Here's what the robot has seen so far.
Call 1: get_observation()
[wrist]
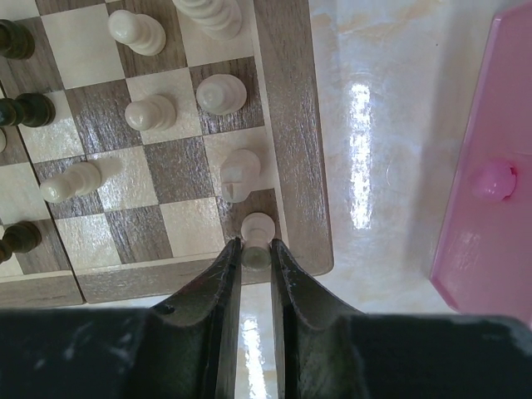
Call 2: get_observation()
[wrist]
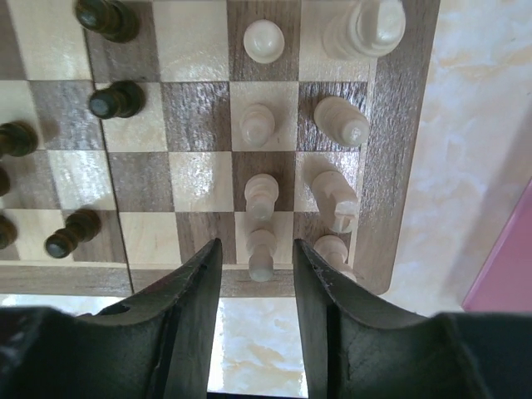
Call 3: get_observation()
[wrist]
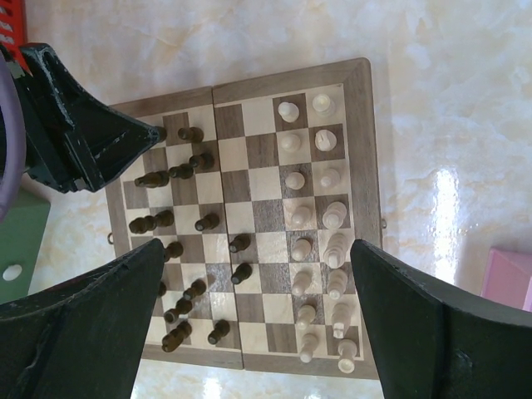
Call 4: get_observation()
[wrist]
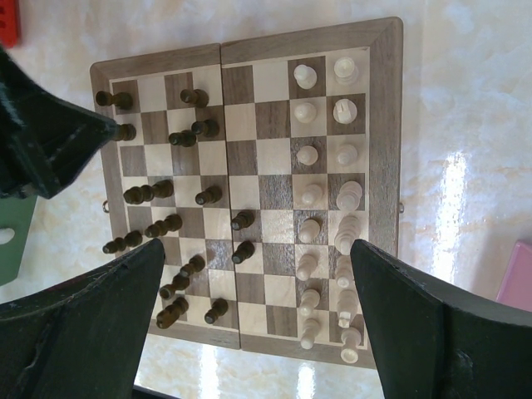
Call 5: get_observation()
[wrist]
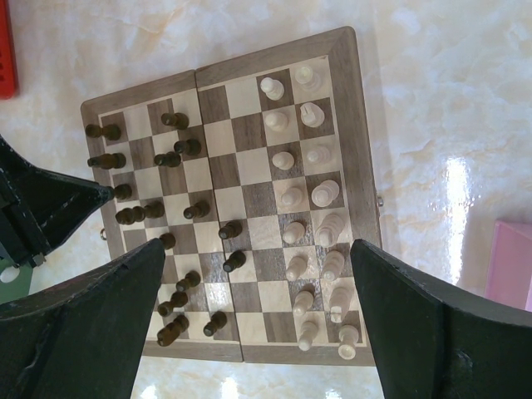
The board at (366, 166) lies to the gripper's right.
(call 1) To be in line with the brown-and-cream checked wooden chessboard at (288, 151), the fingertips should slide 1.4 cm right.
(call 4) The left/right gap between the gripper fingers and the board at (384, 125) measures 9.5 cm right.
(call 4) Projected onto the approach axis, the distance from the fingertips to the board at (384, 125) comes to 12.4 cm.
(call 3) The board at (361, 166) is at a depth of 28.1 cm.
